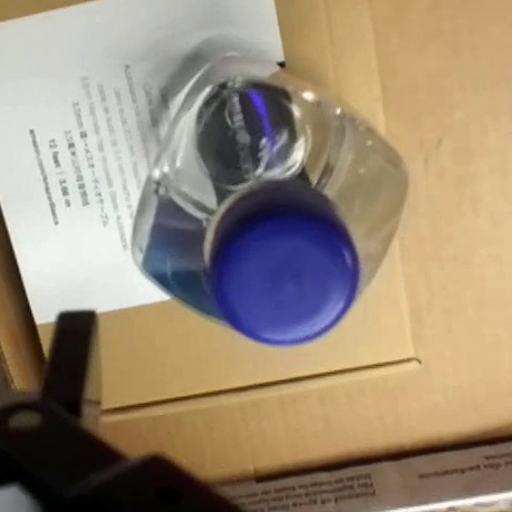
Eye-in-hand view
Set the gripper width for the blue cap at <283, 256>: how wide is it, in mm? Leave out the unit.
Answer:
31
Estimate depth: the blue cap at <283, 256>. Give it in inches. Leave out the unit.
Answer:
6.6
